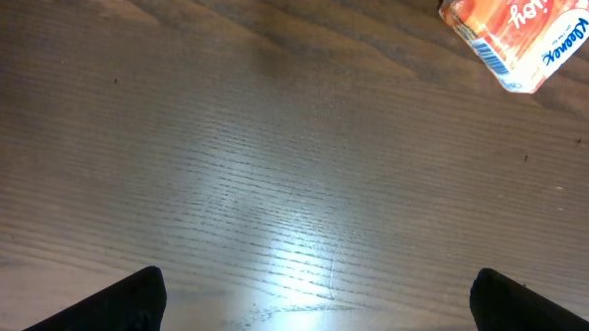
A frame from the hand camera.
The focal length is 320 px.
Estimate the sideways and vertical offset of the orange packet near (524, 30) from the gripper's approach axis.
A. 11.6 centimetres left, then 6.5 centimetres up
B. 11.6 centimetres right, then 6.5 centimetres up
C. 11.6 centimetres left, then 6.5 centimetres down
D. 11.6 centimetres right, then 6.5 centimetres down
B.
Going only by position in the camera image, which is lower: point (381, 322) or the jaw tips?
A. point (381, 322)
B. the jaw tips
A.
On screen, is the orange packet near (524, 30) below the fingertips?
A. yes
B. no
B.
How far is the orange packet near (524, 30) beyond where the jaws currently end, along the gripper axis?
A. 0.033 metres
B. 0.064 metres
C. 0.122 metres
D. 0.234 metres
C.
